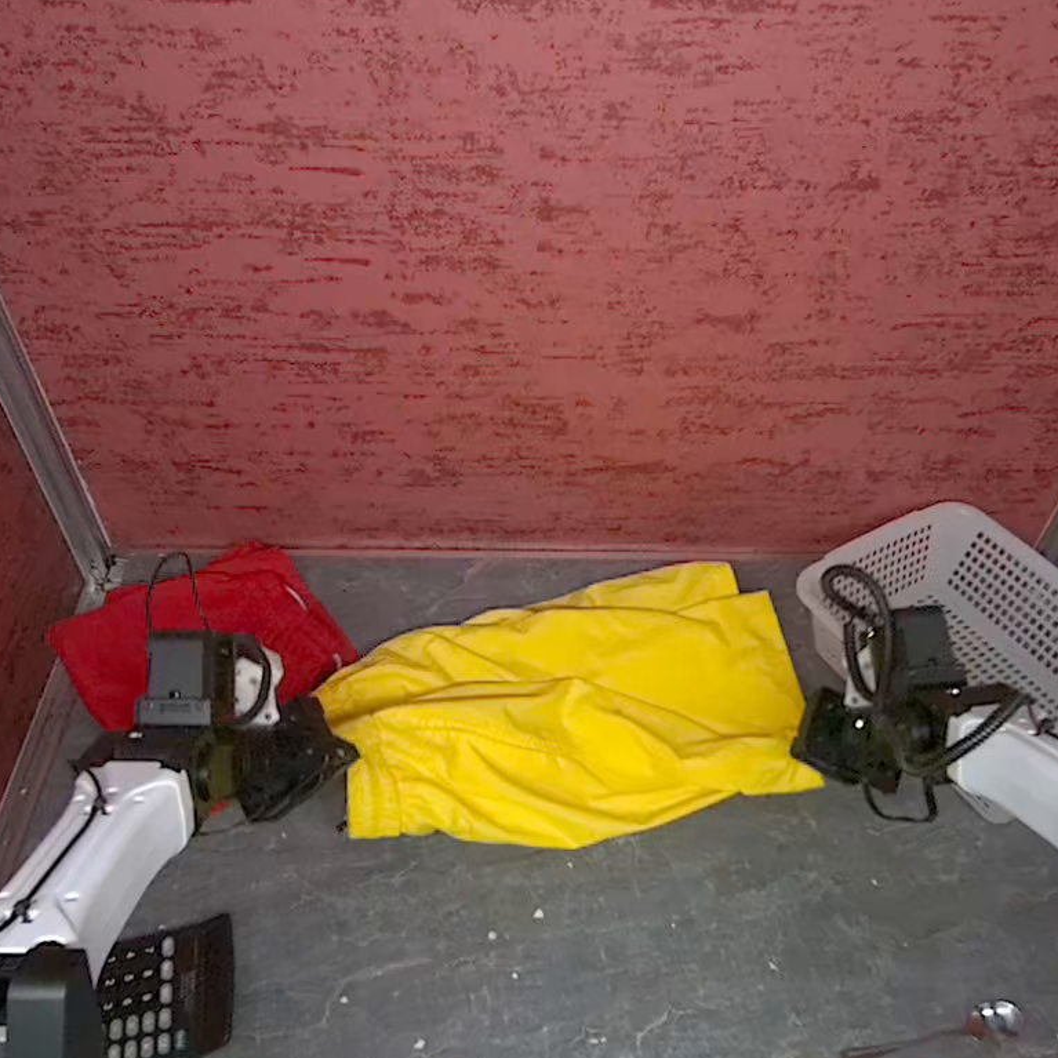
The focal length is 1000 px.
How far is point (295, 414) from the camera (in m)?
1.107
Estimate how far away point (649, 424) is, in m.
1.111
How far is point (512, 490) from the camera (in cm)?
119.2
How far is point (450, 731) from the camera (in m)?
0.953
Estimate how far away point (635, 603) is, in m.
1.164
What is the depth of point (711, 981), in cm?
90.4
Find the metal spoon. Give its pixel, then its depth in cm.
(992, 1021), 85.4 cm
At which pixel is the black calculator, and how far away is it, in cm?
(195, 993), 86.0 cm
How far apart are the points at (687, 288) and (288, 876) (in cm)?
69.5
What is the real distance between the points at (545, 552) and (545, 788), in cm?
38.7
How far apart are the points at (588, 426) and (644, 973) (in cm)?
58.6
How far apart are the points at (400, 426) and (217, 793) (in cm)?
57.2
